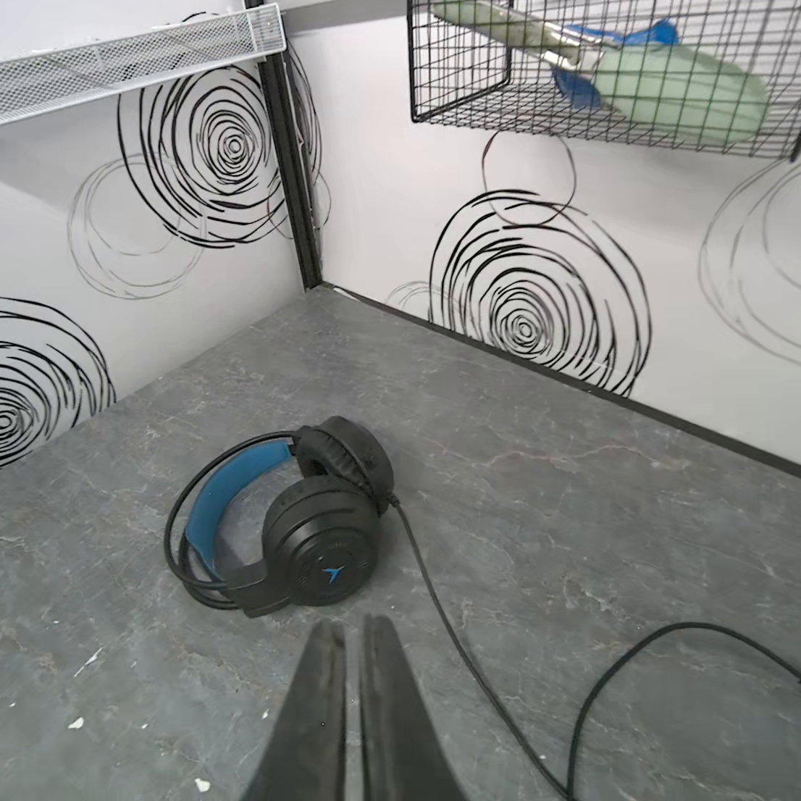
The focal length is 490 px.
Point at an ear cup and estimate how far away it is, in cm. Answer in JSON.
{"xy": [324, 518], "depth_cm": 37.3}
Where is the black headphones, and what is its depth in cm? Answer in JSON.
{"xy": [314, 567], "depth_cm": 37.7}
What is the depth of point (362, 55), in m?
0.668
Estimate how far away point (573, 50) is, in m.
0.305
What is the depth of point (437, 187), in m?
0.678
